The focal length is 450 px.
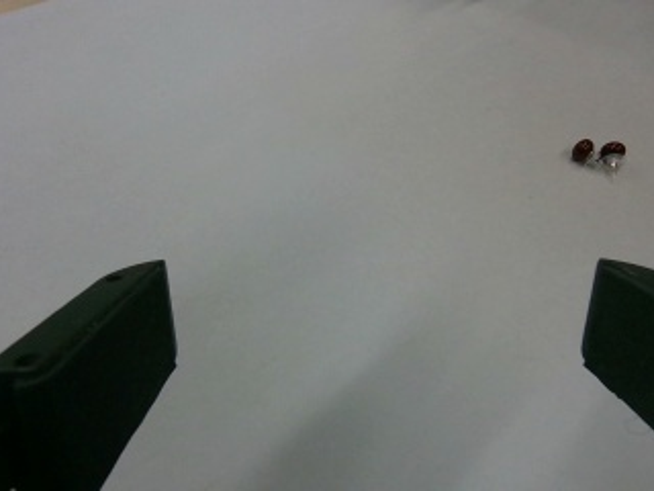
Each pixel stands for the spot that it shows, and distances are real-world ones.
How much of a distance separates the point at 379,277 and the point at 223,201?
3.25 inches

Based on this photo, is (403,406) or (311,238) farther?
(311,238)

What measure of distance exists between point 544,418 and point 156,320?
131 mm

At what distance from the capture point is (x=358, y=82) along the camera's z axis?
0.883 ft

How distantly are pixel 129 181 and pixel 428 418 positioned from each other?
17.4cm

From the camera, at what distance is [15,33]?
30.7cm

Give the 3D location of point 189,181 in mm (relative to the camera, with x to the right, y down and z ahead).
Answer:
(-67, -31, 219)

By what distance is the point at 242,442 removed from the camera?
14.5cm

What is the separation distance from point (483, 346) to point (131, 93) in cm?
23.8

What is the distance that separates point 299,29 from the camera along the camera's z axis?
1.016 feet

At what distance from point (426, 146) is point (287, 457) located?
0.165 metres

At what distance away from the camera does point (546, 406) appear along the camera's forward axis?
15.0 cm

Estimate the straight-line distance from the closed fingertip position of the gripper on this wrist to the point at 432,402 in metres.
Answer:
0.064

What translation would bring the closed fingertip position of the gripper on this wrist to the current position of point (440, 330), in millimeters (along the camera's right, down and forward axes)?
(30, 25, 55)

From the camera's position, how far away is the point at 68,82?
0.272 meters

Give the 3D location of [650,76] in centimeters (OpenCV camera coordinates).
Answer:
(20.6, -10.7, 27.2)

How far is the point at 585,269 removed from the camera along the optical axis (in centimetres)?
18.4

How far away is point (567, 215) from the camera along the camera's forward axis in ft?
0.664

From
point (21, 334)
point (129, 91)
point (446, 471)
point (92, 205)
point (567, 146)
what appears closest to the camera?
point (446, 471)

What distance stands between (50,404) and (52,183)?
197 mm

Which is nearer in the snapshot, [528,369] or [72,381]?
[72,381]

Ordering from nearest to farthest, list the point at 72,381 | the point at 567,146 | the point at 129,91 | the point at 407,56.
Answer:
1. the point at 72,381
2. the point at 567,146
3. the point at 129,91
4. the point at 407,56

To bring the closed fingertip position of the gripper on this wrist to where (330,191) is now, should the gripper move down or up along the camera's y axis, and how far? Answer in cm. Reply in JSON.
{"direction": "up", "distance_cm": 3.4}

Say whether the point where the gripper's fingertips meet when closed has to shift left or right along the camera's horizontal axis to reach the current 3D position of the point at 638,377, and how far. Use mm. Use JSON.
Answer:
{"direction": "right", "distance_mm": 43}

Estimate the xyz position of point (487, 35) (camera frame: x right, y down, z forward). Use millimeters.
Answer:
(112, -146, 303)

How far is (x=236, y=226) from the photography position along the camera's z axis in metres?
0.201

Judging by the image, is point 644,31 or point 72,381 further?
point 644,31
